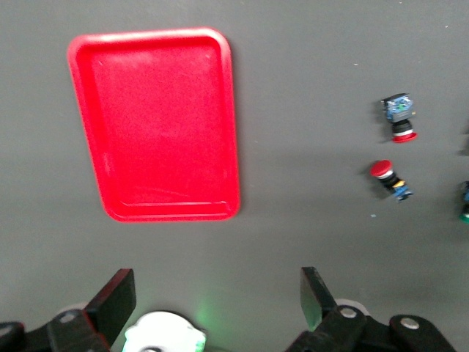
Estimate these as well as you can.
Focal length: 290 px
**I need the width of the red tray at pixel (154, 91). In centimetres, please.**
26.6 cm

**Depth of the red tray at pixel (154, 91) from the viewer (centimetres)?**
49.5 cm

